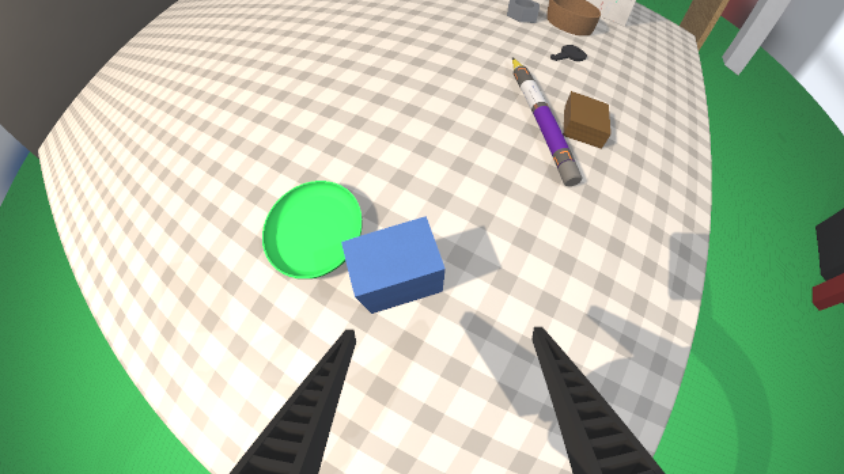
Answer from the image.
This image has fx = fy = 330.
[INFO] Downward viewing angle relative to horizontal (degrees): 66
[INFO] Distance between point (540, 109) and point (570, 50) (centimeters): 11.6
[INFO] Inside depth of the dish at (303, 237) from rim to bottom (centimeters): 0.7
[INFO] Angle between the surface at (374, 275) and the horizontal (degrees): 0
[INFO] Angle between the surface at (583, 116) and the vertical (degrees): 89
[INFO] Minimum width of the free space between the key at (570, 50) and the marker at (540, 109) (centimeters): 4.2
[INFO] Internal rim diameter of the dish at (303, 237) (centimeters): 5.9
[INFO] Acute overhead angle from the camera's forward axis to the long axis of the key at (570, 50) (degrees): 64
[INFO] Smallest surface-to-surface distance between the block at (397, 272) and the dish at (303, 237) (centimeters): 0.6
